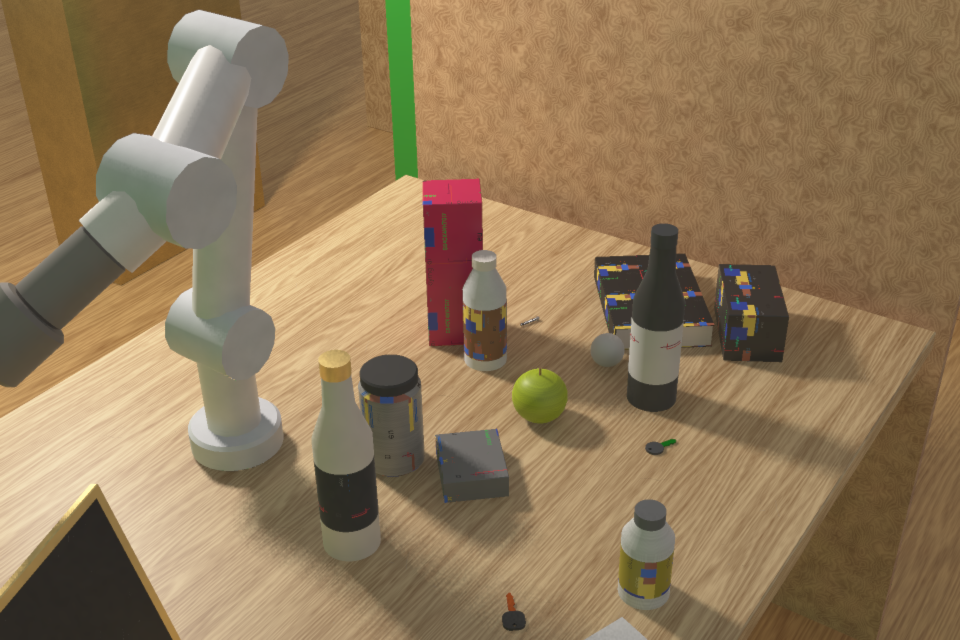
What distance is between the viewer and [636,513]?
43.29 inches

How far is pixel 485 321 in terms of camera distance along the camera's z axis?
4.729 feet

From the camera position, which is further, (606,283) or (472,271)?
(606,283)

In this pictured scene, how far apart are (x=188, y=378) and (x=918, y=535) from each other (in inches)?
54.07

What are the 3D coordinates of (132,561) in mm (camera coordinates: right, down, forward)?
(-305, 212, 1029)

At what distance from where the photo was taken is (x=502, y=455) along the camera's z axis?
4.251 feet

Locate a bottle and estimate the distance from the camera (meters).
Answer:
(657, 327), 1.341 meters

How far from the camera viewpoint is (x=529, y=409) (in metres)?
1.36

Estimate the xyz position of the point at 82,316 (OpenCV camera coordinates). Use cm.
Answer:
(-94.9, -0.8, 280.1)

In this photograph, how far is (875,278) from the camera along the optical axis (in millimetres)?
1611

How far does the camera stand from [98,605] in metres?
0.98

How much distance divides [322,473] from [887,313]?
87.8cm

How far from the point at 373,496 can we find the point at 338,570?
86 millimetres

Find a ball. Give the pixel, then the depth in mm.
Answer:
(607,350), 1459 mm

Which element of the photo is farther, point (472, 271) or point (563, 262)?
point (563, 262)

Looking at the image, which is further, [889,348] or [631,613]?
[889,348]

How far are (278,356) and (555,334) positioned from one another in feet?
1.19

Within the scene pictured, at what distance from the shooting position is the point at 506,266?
170.3 centimetres

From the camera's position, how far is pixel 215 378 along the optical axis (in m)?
1.28
